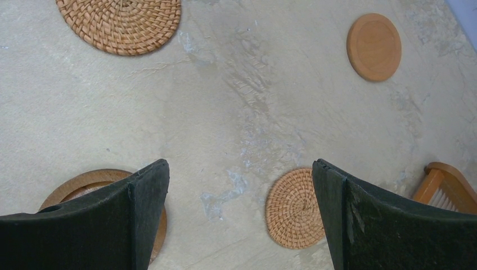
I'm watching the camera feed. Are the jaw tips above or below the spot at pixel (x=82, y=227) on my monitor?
above
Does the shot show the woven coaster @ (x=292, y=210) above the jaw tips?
no
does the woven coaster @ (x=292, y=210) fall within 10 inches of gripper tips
yes
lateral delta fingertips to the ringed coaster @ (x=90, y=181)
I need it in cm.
left 13.6
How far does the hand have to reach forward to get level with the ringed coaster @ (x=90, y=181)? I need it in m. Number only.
0.025
